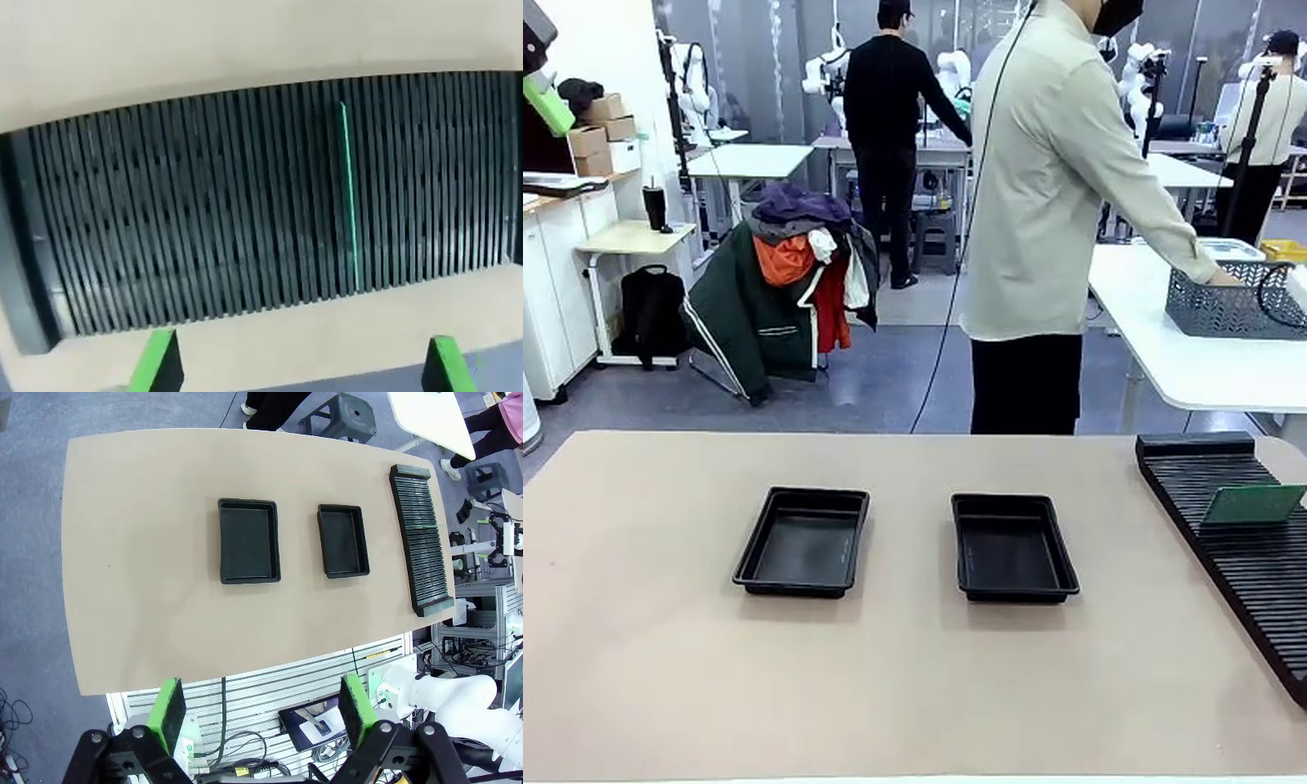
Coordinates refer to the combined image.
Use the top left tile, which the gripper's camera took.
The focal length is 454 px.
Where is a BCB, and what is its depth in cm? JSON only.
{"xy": [352, 199], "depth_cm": 35.2}
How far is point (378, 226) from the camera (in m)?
0.370
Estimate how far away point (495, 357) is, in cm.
165.8
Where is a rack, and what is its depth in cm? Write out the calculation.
Position in the image: (207, 220)
Opposite edges: (255, 88), (294, 304)
Size in pixels = sqrt((294 - 255)**2 + (304 - 88)**2) = 219 px
True size ~ 17.5 cm
Depth = focal length * true size / size in pixels = 454 * 17.5 / 219 = 36.3 cm
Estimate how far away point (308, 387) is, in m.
1.518
